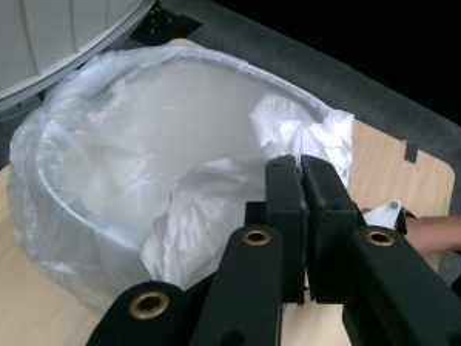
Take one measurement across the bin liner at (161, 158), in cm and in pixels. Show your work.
Real size ≈ 22.6 cm
Endpoints: (22, 247), (284, 81)
Size in the image = √((284 - 22)² + (247 - 81)²) = 310 px
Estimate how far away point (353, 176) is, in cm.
54.6
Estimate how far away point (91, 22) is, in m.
0.231
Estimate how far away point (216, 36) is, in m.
1.639
